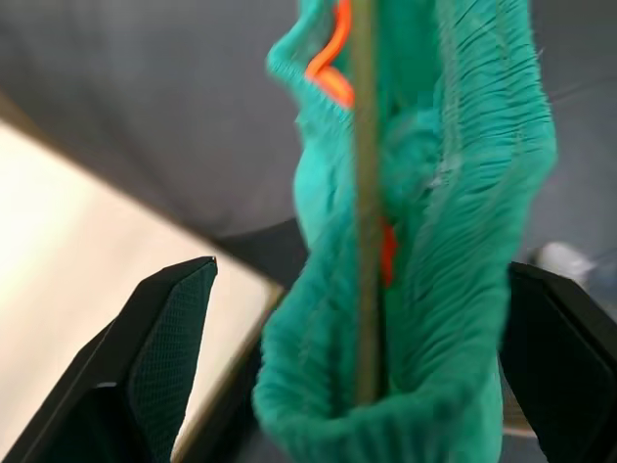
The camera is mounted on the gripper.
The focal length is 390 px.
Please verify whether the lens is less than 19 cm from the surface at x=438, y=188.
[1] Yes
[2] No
[1]
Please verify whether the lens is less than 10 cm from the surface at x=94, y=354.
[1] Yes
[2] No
[1]
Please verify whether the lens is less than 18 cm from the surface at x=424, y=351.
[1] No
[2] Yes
[2]
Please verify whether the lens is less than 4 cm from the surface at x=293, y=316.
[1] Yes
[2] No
[2]
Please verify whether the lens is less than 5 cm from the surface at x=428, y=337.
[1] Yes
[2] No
[2]
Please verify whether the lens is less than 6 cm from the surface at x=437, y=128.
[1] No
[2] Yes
[1]
